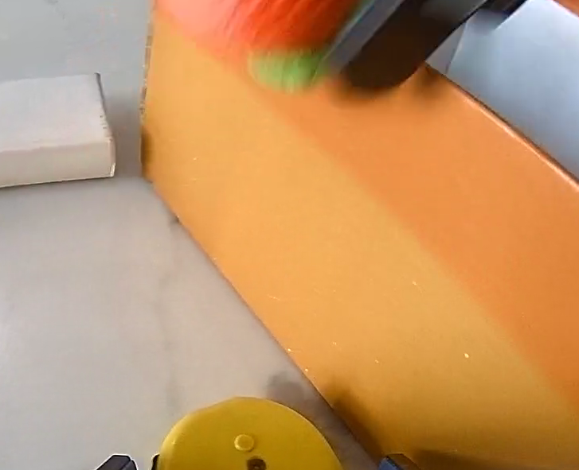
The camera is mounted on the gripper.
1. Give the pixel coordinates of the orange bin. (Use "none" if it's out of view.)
(420, 240)
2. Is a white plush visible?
No.
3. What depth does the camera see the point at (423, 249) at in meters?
About 0.137 meters.
